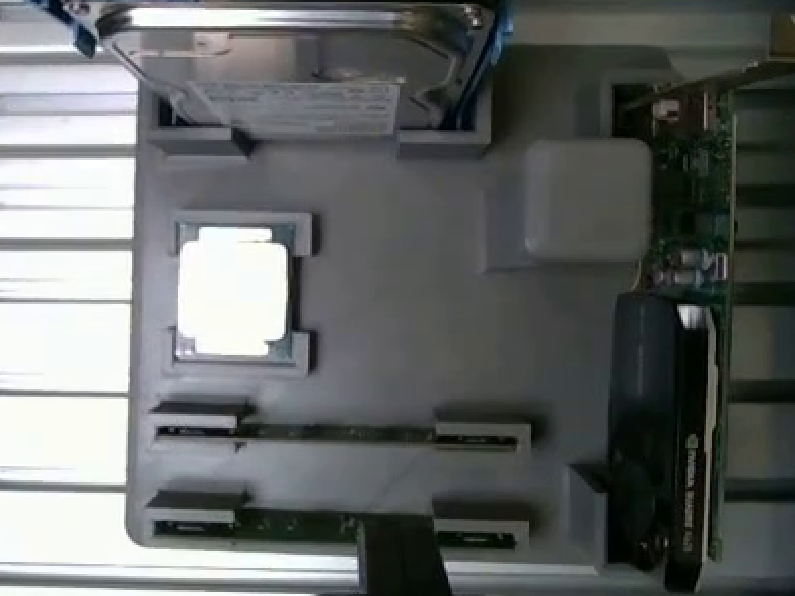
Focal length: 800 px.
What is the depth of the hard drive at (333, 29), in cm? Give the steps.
True size ≈ 10.9 cm
Endpoints: (62, 18), (504, 36)
Apparent size = √((504 − 62)² + (36 − 18)²) = 442 px
Depth = focal length × true size / apparent size = 800 × 10.9 / 442 = 19.7 cm
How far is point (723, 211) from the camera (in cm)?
24.2
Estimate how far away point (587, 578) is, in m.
0.322
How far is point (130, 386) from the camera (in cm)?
32.9
